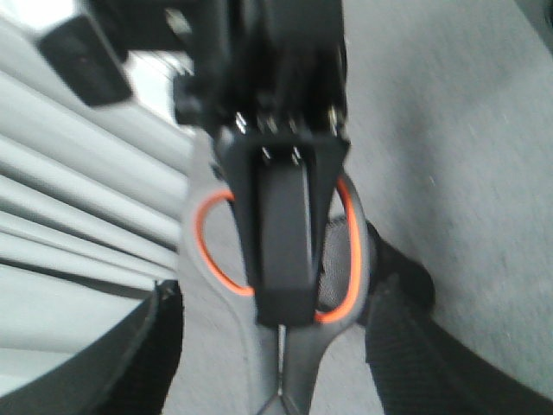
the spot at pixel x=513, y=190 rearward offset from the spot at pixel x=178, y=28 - 21.7 centimeters
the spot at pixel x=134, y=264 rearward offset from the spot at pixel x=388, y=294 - 59.6 centimeters
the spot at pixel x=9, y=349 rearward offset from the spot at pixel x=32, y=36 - 37.5 centimeters
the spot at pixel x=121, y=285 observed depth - 70.8 centimeters
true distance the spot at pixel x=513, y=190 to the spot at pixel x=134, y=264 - 55.9 centimeters
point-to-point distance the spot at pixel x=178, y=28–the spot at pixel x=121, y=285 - 61.6 centimeters
